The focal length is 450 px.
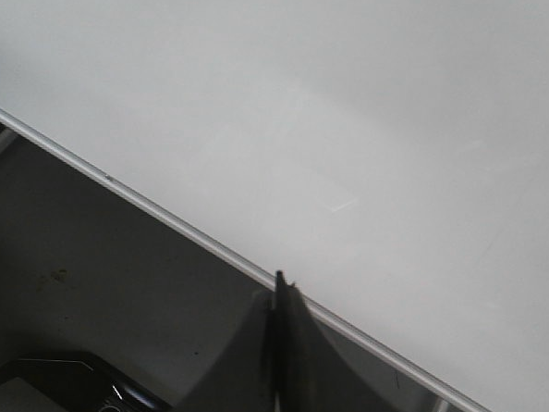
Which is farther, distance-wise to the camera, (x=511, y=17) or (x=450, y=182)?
(x=450, y=182)

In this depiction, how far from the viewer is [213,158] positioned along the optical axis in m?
0.431

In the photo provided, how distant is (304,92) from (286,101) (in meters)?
0.018

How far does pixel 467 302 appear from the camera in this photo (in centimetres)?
39.1

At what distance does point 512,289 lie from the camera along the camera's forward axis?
1.210 ft

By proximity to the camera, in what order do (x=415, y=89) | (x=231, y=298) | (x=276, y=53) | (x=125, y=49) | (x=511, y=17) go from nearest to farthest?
(x=511, y=17)
(x=415, y=89)
(x=276, y=53)
(x=125, y=49)
(x=231, y=298)

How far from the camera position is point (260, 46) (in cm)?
36.2

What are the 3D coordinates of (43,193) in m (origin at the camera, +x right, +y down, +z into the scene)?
(-0.607, -0.032, 1.202)

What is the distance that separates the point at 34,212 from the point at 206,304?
50.8 centimetres

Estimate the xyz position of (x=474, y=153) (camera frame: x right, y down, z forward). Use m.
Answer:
(0.144, -0.038, 0.331)

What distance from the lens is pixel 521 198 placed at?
1.093ft

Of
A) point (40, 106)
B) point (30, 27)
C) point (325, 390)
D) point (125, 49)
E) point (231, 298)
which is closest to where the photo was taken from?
point (325, 390)

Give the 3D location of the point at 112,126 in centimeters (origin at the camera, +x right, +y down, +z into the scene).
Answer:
(-16.6, -8.1, 46.4)

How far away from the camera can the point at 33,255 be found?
1.139m

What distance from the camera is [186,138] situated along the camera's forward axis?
0.433 metres

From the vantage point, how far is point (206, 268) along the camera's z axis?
1168mm

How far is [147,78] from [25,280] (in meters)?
0.898

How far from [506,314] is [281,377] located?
1.155 feet

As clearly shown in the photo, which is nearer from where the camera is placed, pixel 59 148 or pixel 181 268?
pixel 59 148

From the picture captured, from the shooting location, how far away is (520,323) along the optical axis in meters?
0.380

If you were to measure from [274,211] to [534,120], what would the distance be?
22.1 cm

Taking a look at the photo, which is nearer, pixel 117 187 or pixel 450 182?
pixel 450 182

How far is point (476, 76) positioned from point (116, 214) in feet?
3.443
